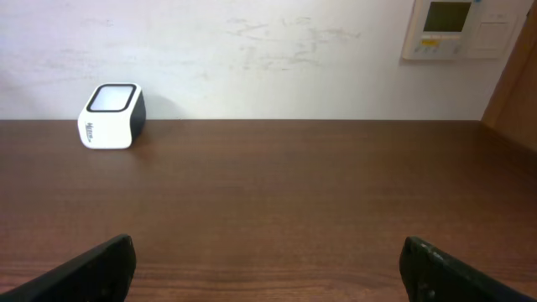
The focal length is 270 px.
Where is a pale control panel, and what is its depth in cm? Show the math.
Position in the image: (450, 30)
Edge pixels: (409, 29), (512, 29)
Size in the image = 512 - 409 = 103 px
True size ~ 22.7 cm
Depth = focal length * true size / size in the image = 270 * 22.7 / 103 = 59.5 cm
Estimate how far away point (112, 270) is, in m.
0.082
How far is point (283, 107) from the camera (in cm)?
63.4
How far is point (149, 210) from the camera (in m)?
0.357
